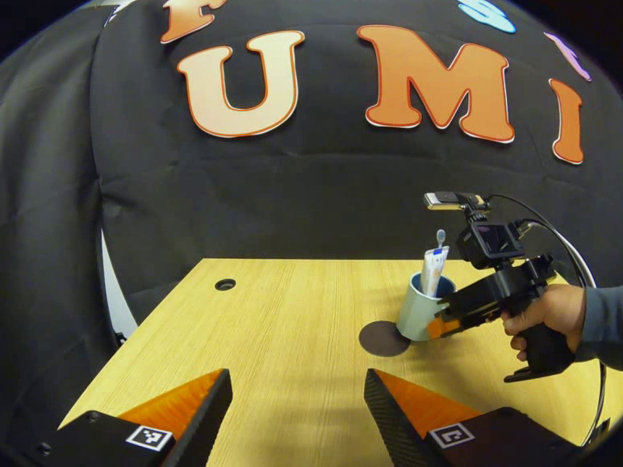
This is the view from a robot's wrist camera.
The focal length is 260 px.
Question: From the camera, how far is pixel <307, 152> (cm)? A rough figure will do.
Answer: It's 60 cm away.

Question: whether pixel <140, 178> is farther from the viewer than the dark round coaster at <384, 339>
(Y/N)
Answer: Y

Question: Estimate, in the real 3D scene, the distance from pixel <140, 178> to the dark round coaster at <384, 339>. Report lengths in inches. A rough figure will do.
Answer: Looks like 31 in.

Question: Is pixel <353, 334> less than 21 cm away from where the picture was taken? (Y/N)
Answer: N

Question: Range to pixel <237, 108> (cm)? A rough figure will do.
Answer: Roughly 55 cm.

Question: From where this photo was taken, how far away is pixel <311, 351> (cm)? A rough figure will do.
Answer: Pixel <311, 351> sits about 43 cm away.

